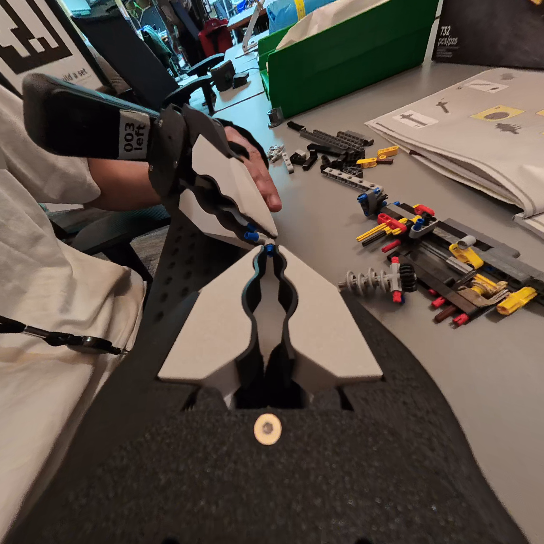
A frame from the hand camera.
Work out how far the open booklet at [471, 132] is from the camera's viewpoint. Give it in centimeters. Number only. 25.0
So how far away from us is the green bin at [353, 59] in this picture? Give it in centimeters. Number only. 39.0
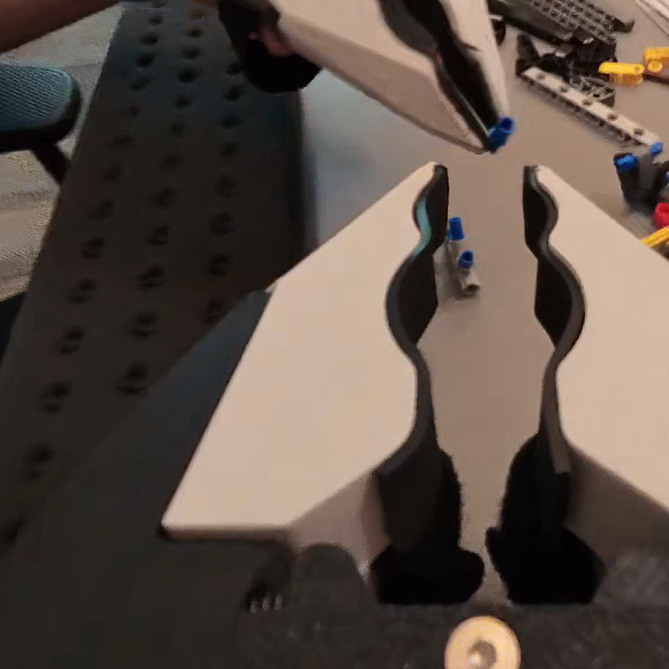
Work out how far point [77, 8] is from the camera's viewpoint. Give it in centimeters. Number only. 31.3
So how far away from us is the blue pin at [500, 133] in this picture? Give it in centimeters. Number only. 15.6
